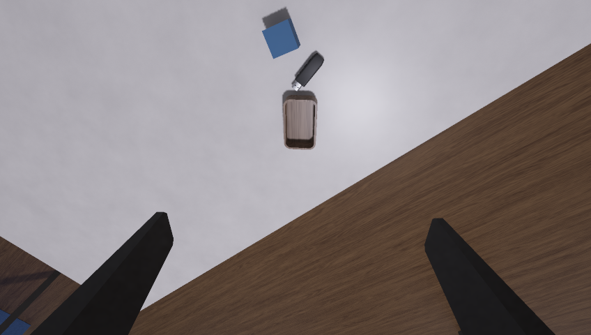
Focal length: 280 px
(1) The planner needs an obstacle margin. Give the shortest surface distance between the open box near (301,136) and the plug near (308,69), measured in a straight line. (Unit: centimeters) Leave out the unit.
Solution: 0.7
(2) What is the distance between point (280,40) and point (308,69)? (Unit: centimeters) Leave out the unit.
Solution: 5.2
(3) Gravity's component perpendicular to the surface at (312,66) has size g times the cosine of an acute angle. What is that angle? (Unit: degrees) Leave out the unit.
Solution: 0
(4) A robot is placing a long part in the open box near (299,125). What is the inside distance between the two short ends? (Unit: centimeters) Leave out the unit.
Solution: 6.7
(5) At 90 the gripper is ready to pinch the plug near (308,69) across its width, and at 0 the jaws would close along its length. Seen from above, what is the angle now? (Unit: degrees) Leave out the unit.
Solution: 52
